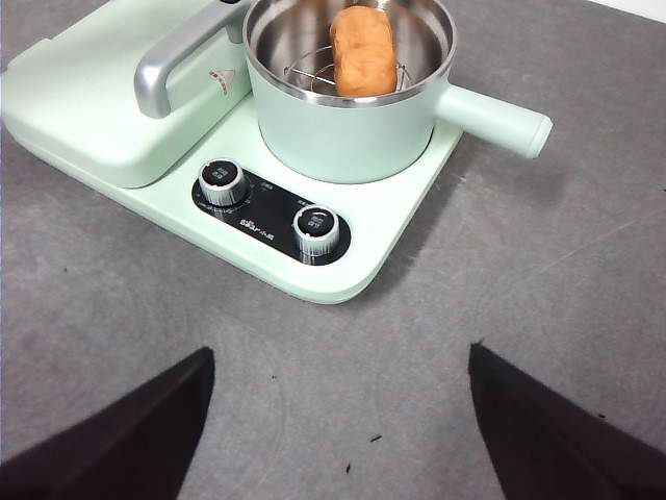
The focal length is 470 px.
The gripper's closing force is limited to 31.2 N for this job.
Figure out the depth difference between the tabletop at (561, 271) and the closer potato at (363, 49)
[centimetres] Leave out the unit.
5.9

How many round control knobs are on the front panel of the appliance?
There are two control knobs.

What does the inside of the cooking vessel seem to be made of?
Shiny metal, probably stainless steel.

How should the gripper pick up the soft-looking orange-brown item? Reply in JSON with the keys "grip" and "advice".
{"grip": "gentle", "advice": "Come down from above, close lightly on its sides, and lift straight up without hitting the rim."}

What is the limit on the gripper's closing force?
The closing force is limited to 31.2 N.

